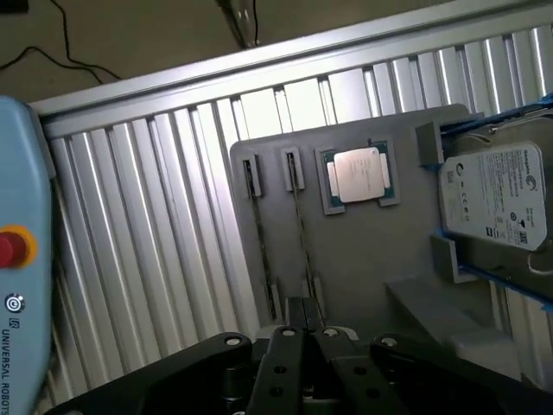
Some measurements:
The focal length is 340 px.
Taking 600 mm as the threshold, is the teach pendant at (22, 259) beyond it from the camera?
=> No.
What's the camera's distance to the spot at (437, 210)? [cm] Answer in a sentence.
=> The camera is separated from the spot at (437, 210) by 29.4 cm.
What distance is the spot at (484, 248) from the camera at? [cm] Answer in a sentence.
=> The spot at (484, 248) has a depth from the camera of 23.2 cm.
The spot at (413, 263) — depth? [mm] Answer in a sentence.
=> From the lens, the spot at (413, 263) is about 298 mm away.
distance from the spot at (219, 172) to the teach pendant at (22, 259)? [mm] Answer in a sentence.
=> Measured in 3D, the distance from the spot at (219, 172) to the teach pendant at (22, 259) is 181 mm.
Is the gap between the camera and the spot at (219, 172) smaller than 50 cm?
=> Yes.
